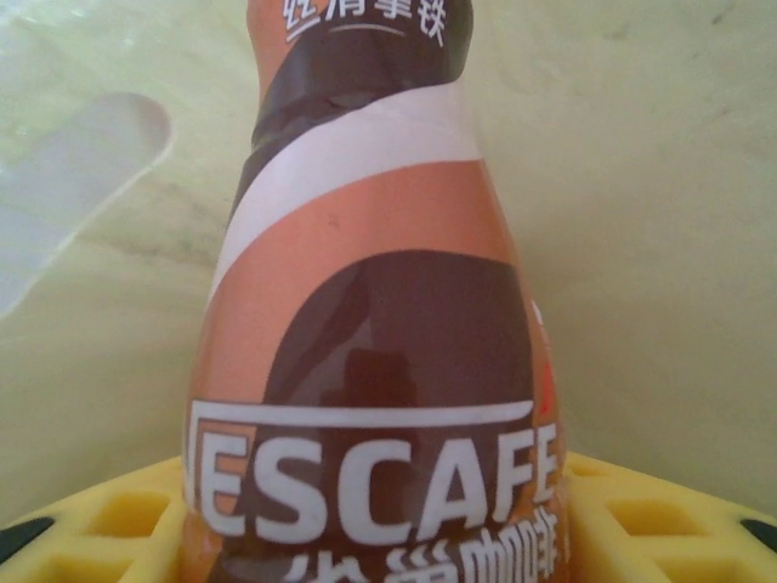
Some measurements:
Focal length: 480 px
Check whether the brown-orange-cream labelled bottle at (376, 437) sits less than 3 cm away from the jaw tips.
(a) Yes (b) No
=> b
